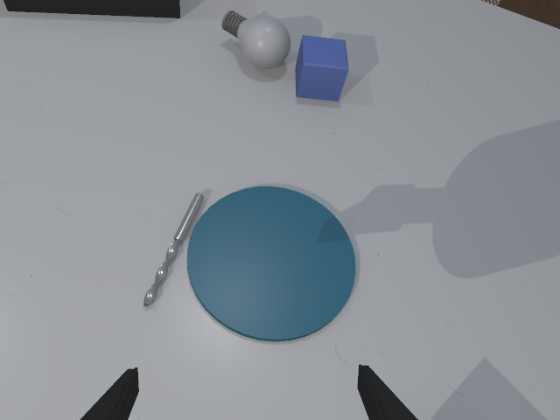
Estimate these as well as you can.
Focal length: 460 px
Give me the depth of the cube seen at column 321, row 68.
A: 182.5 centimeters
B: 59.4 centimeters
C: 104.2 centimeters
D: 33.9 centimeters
D

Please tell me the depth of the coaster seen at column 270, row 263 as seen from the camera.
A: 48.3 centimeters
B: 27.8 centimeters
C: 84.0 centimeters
B

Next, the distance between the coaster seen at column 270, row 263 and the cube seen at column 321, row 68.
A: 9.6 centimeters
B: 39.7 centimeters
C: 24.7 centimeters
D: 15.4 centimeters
D

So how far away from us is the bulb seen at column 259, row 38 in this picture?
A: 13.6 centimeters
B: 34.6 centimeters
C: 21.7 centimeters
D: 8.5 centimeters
B

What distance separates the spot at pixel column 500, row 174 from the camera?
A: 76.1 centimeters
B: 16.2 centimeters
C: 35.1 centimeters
C

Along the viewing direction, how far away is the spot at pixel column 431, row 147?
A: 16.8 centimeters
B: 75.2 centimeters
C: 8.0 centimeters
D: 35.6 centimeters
D

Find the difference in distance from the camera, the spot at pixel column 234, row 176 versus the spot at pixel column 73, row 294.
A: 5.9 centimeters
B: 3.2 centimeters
A

